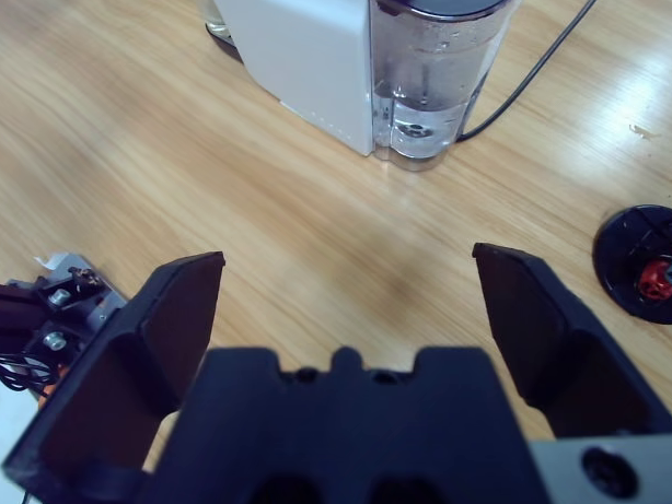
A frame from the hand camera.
Check: the point at (x=350, y=191) nearer than 10 in to camera? Write 1 for yes and 0 for no.
0
How far is the point at (x=323, y=285) from me, looking through this camera? No need to be exact. Reply in plain English.
Close to 12 in.
Give an estimate of the distance between the point at (x=33, y=307) and the point at (x=228, y=164). No need to be exact. Reply in plain English.
Roughly 9 in in a straight line.
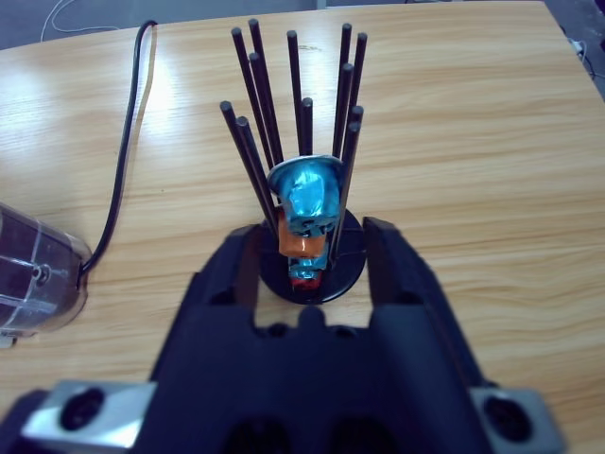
Check: the point at (x=427, y=90) nearer than 18 in to camera? Write 1 for yes and 0 for no.
1
How far is the point at (x=383, y=79) from me, looking through this camera? No need to be exact. Reply in plain English.
Close to 14 in.
Give an estimate of the distance between the point at (x=36, y=317) and the point at (x=464, y=144). No need to be exact. Reply in plain English.
Roughly 18 in in a straight line.
